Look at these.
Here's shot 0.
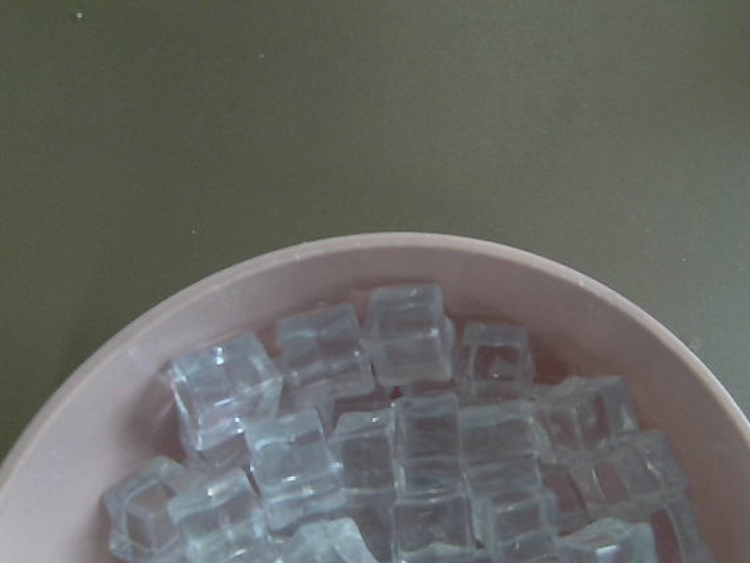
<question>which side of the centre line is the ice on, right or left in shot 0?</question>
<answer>left</answer>
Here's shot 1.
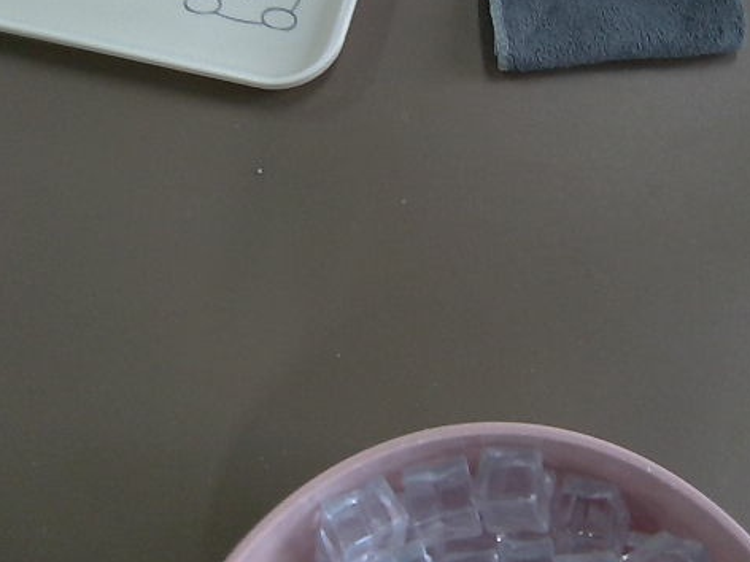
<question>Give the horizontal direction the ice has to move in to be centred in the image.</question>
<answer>left</answer>
